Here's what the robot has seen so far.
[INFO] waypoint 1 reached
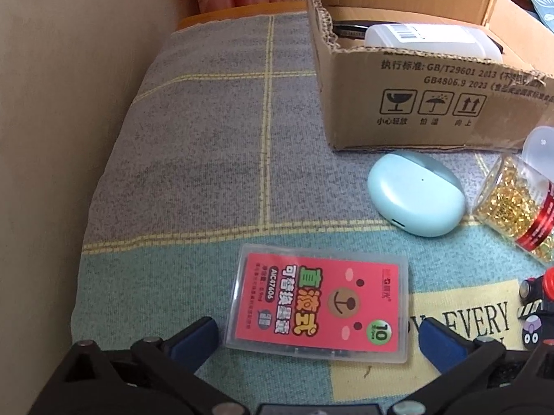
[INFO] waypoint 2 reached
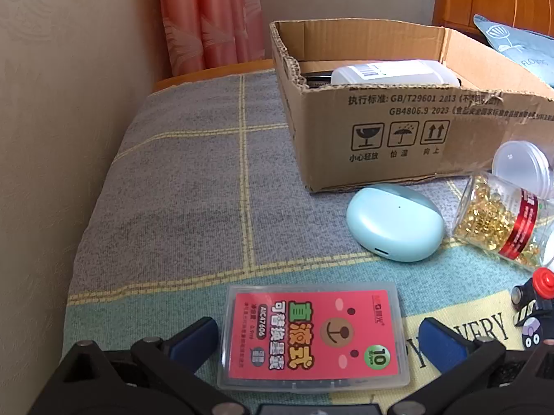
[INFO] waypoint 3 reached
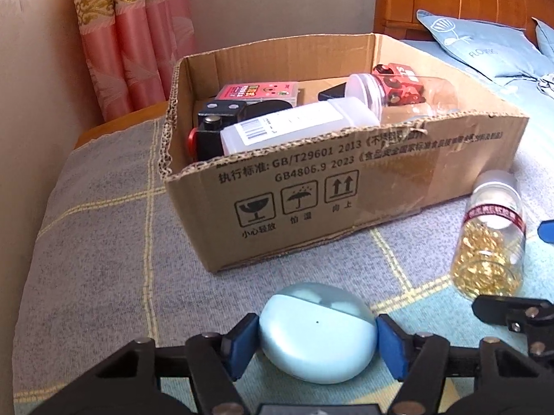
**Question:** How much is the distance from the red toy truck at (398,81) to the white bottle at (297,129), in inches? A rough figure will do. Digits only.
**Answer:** 7

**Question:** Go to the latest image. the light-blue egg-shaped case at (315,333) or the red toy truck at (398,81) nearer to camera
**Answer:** light-blue egg-shaped case

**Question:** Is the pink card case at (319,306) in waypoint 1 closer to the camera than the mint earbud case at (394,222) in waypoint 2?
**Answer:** yep

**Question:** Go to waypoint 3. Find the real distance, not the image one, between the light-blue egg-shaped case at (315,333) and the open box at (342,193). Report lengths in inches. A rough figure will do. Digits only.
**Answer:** 3

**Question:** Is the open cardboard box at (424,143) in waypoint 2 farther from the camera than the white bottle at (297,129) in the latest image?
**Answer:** yep

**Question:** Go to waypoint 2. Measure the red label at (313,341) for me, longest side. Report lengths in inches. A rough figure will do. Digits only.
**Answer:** 3

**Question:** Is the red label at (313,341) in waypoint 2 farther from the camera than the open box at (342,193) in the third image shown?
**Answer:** nope

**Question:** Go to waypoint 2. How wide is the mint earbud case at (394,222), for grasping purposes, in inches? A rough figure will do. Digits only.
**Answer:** 2

